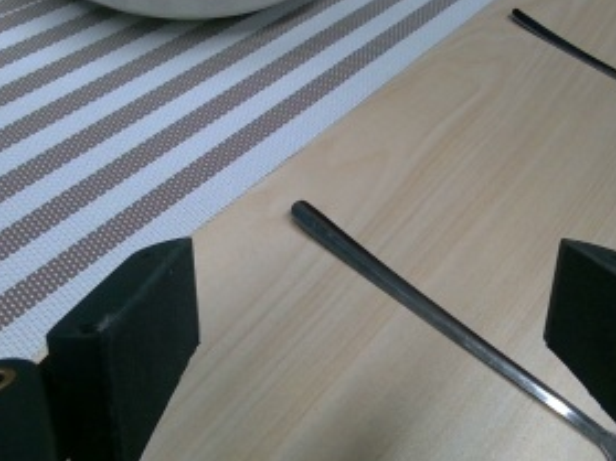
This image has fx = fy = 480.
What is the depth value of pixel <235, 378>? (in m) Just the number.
0.153

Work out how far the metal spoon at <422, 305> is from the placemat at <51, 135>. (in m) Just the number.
0.165

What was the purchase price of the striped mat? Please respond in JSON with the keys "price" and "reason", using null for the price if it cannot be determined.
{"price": null, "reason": "The purchase price cannot be determined from the photo."}

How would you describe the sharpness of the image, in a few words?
Slightly soft and grainy.

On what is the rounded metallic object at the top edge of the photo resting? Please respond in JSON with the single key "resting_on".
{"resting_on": "striped mat"}

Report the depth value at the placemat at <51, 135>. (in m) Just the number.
0.203

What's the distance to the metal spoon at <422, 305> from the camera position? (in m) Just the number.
0.169

